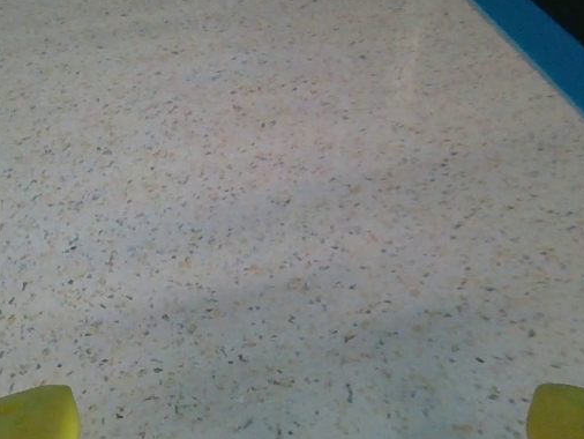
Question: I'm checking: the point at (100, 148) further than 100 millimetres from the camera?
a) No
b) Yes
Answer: b) Yes

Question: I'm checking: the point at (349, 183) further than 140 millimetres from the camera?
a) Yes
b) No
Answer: a) Yes

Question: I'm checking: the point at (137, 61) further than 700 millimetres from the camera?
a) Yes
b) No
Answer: b) No

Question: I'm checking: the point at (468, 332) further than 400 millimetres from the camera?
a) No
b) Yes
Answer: a) No

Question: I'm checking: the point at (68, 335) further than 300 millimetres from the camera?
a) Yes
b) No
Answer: b) No

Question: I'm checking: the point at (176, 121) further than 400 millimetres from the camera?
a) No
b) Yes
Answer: a) No

